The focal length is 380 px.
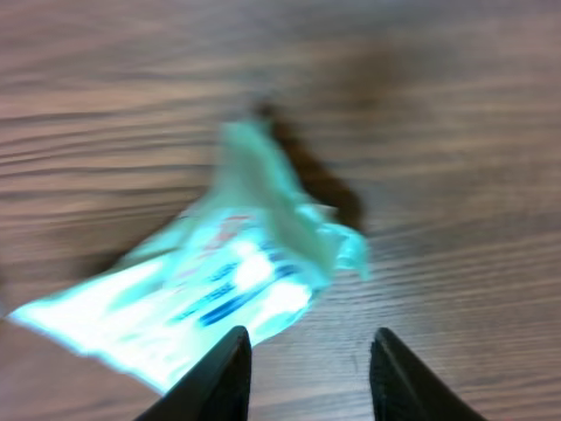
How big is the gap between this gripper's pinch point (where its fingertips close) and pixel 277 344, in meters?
0.098

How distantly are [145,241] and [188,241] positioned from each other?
0.043 meters

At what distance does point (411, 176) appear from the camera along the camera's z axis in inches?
5.63

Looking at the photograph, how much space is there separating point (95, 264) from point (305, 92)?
4.85 inches

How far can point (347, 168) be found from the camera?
14.5cm

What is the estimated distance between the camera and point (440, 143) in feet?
0.448

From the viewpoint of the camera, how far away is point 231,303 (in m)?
0.141

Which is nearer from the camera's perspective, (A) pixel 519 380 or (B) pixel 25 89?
(B) pixel 25 89

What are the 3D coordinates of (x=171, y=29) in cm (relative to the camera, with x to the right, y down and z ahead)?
(-3.7, -6.2, 13.3)

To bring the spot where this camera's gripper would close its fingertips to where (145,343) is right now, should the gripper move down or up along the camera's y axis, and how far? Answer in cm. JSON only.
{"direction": "down", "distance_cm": 1.9}

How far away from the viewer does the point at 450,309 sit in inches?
6.54

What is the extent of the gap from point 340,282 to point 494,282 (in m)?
0.067

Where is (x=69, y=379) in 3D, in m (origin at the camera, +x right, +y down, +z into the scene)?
(-0.115, 0.092, 0.215)

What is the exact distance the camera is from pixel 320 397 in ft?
0.652

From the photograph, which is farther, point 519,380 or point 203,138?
point 519,380

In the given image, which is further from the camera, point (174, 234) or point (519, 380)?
point (519, 380)

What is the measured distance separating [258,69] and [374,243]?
0.271ft

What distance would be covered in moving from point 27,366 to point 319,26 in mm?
227

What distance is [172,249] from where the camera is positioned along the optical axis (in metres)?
0.143

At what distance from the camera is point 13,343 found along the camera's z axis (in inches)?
8.17

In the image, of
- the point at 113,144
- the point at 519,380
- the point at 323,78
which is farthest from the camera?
the point at 519,380

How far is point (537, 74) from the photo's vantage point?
0.122m

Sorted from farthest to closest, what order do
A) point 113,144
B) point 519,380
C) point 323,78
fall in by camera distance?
point 519,380 > point 113,144 > point 323,78

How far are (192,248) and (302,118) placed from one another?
0.200 feet

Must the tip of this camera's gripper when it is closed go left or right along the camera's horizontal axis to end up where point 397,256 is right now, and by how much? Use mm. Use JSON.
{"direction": "right", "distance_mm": 43}

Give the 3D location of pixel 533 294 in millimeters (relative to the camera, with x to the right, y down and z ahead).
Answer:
(111, 37, 158)

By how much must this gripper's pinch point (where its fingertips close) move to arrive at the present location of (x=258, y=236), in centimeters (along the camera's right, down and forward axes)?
(-1.4, -2.6, 3.0)
